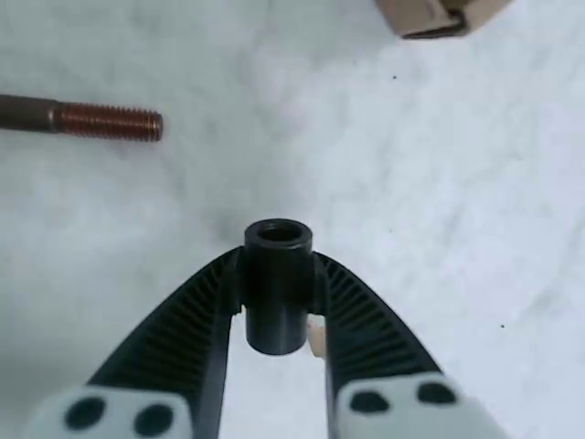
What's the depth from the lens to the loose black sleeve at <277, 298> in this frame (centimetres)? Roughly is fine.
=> 12 centimeters
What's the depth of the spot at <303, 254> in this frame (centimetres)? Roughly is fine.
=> 12 centimeters
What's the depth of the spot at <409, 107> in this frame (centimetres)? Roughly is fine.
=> 15 centimeters
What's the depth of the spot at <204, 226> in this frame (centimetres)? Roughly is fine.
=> 15 centimeters
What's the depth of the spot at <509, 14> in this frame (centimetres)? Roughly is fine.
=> 14 centimeters
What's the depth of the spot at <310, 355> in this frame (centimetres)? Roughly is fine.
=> 17 centimeters
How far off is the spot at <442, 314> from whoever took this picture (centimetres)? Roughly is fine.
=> 17 centimeters
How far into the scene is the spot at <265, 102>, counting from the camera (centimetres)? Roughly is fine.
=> 14 centimeters
